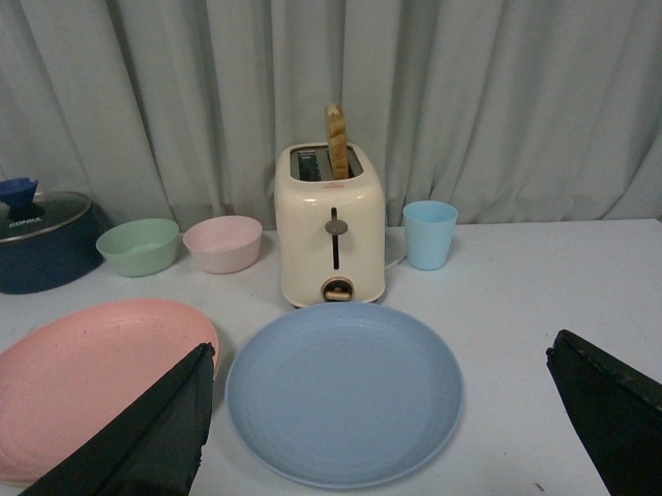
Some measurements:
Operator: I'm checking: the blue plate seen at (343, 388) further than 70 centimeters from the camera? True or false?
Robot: False
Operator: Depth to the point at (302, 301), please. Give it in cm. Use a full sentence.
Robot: Relative to the camera, the point at (302, 301) sits at a depth of 50.7 centimeters.
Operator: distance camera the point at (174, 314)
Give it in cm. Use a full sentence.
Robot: The camera is separated from the point at (174, 314) by 50.2 centimeters.
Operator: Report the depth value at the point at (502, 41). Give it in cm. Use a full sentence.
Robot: The camera sees the point at (502, 41) at a depth of 55.6 centimeters.
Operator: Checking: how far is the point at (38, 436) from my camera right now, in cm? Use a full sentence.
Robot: In camera coordinates, the point at (38, 436) has a depth of 37.1 centimeters.
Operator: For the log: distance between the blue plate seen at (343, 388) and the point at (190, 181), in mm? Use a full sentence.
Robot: The Euclidean distance from the blue plate seen at (343, 388) to the point at (190, 181) measures 424 millimeters.
